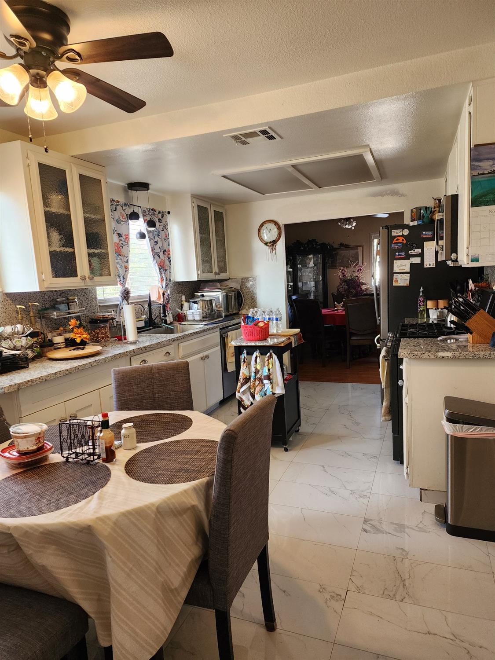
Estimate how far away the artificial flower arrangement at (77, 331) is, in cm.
341.1
